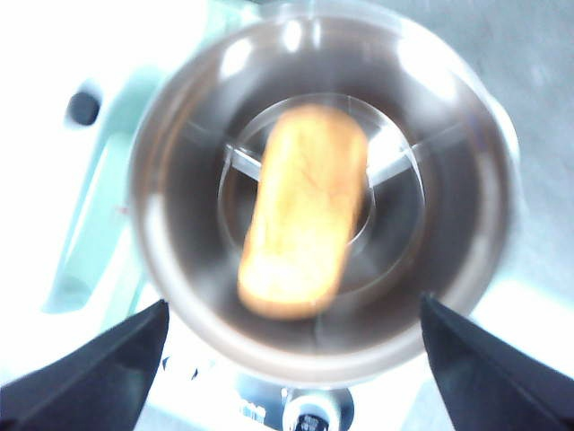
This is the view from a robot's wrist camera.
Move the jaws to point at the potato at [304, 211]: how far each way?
0.3 centimeters right / 1.3 centimeters up.

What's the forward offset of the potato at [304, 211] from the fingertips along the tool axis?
5.0 centimeters.

